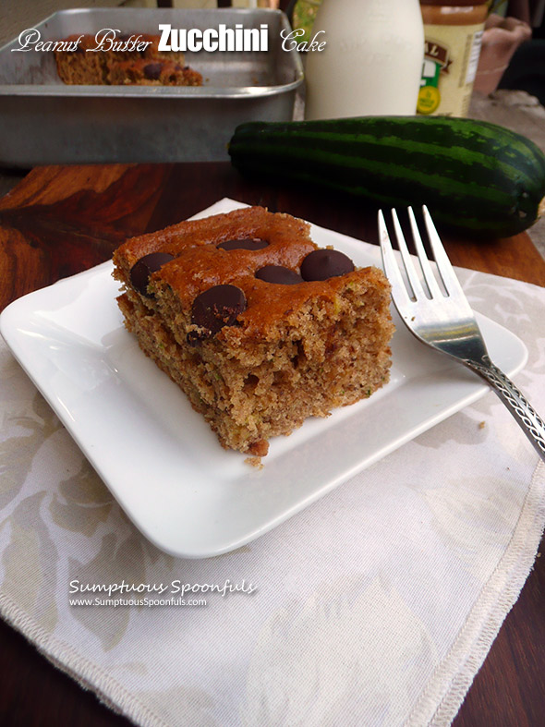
the melted chocolate chip @ (x=216, y=309) depth (from camera): 23.3 cm
the surface at (x=339, y=27)/the fork tine @ (x=392, y=265) farther from lens: the surface at (x=339, y=27)
farther from camera (the surface at (x=10, y=553) vs the surface at (x=406, y=290)): the surface at (x=406, y=290)
the surface at (x=354, y=589) z distance from camera: 21.0 cm
